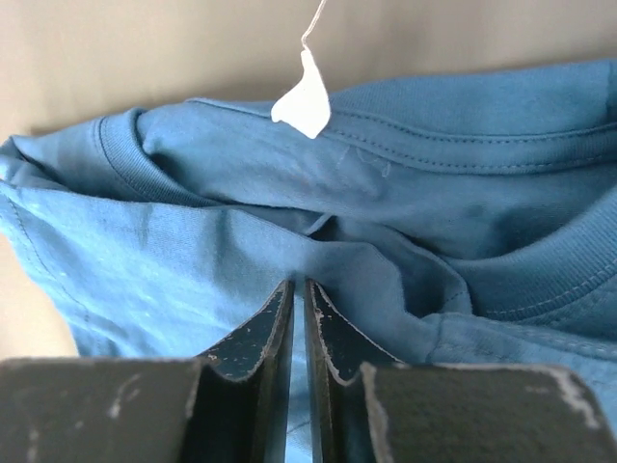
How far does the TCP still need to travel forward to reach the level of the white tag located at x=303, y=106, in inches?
1.0 in
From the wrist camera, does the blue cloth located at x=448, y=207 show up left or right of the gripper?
right
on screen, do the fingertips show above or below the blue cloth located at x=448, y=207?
below
